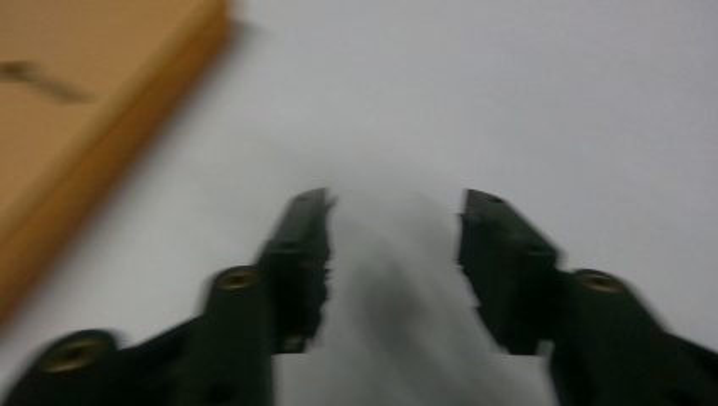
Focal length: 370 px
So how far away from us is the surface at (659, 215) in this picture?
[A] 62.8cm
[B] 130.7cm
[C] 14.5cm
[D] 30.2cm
C
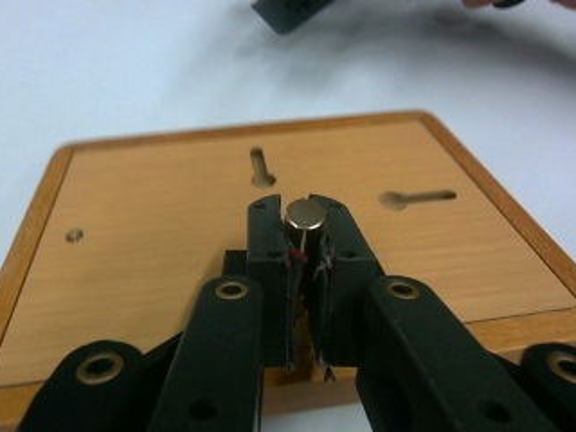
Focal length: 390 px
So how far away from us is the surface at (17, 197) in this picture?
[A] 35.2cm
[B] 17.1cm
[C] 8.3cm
B
